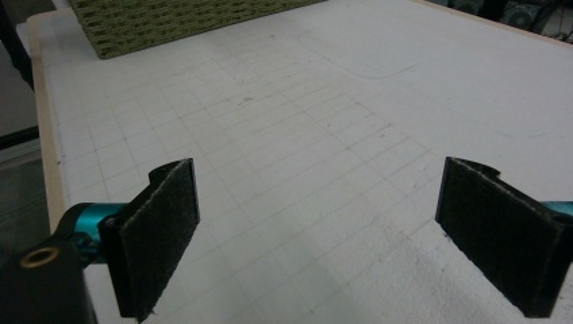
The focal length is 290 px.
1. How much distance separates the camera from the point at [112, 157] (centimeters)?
23.1cm
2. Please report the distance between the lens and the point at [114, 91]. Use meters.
0.301m
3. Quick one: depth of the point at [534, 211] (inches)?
2.5in
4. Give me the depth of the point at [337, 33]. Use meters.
0.379m
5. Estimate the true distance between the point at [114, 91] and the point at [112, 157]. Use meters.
0.106m
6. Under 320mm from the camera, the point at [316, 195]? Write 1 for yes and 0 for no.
1
